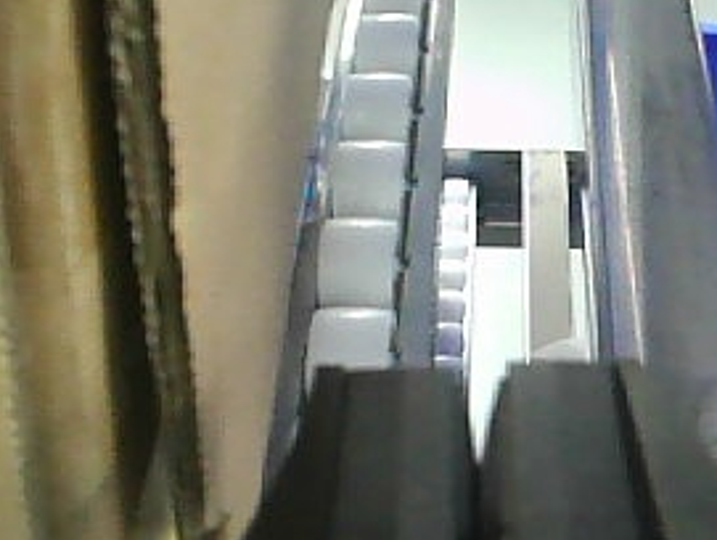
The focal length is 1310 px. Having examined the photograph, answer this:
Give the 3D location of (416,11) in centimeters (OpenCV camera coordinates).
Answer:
(2.2, -9.7, 48.5)

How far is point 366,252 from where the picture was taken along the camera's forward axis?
1.279 feet

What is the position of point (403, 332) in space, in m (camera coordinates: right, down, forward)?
(0.013, 0.017, 0.379)

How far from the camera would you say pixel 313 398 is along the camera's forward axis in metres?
0.11

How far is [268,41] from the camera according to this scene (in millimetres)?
167

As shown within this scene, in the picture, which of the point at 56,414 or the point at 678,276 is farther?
the point at 678,276

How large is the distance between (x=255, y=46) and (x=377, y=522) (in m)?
0.08

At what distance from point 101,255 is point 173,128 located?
13 millimetres

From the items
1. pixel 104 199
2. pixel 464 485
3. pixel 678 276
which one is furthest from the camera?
pixel 678 276

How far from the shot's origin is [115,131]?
0.12m

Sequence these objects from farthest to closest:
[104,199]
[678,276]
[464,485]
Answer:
[678,276], [104,199], [464,485]

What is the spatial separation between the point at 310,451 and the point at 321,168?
301 mm

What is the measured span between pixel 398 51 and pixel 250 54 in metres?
0.32

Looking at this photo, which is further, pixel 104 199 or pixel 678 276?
pixel 678 276

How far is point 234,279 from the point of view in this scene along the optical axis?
159mm

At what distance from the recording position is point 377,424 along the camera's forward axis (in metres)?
0.10

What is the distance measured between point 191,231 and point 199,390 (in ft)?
0.07

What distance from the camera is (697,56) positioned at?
406 millimetres

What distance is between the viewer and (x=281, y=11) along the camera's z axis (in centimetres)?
17.5

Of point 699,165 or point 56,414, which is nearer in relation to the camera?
point 56,414

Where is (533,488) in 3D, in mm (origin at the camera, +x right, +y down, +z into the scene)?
(12, 15, 92)

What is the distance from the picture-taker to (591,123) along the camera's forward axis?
0.40 m
